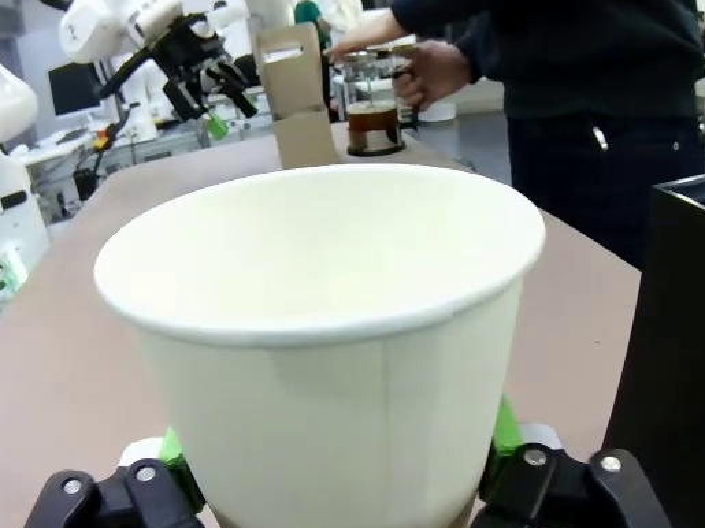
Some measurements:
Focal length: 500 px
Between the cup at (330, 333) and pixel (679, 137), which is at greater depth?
pixel (679, 137)
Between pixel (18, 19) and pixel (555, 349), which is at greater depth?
pixel (18, 19)
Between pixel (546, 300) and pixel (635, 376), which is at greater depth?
pixel (546, 300)
